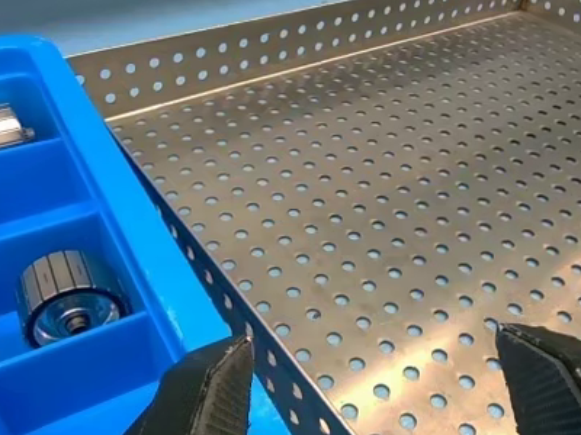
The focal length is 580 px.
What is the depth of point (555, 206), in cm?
31.1
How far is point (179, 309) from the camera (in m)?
0.16
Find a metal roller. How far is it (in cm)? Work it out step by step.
Position in the image: (70, 295)
Edges: (19, 308), (115, 276)
Size in the image = √((115 - 19)² + (308 - 276)²) = 101 px
True size ≈ 3.2 cm
Depth = focal length × true size / size in the image = 580 × 3.2 / 101 = 18.4 cm
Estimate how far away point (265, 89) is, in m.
0.39
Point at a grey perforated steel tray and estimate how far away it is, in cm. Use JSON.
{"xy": [397, 173], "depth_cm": 32.7}
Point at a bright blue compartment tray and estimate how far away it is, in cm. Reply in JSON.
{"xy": [25, 398], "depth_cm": 17.3}
